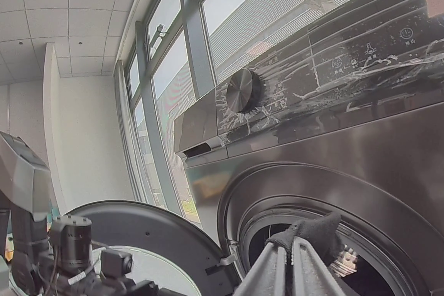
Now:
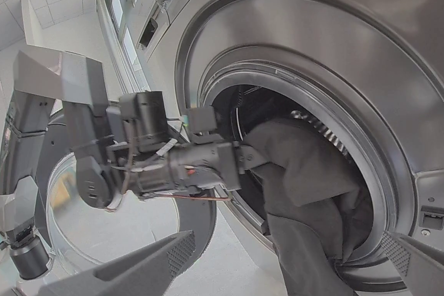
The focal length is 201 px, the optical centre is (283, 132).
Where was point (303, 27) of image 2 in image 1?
[359, 202]
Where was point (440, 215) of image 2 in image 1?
out of view
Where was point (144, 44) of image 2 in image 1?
[186, 155]
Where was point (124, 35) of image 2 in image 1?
[136, 105]
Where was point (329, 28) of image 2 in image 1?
[379, 207]
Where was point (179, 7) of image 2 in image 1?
[241, 150]
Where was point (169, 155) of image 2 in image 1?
moved
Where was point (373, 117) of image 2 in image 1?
[403, 258]
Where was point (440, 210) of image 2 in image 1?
out of view
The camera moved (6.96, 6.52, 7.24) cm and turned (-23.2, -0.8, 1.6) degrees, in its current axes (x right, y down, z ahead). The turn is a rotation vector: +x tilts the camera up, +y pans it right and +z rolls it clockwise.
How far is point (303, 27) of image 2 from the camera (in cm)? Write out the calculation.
Match in image 1: (359, 202)
Lens distortion: too large to triangulate
Depth by eye: about 13.7 cm
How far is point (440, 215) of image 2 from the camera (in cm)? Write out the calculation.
Match in image 1: out of view, so can't triangulate
Depth by eye: about 13.2 cm
